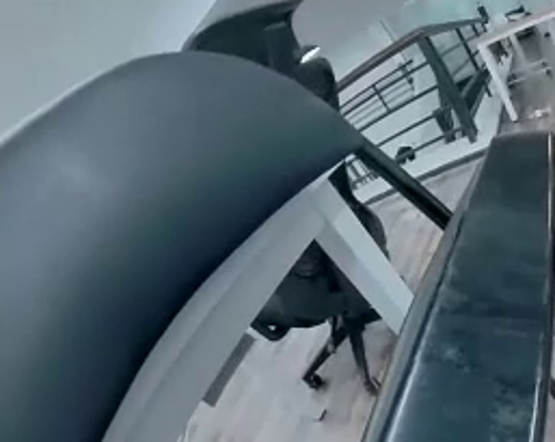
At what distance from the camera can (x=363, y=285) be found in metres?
0.493

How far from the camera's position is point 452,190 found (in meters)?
2.022

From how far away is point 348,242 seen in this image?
466mm

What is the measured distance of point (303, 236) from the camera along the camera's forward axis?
0.433 meters

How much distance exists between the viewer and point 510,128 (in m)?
2.341

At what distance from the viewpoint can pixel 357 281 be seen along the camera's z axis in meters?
0.494

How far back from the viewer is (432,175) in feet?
8.311
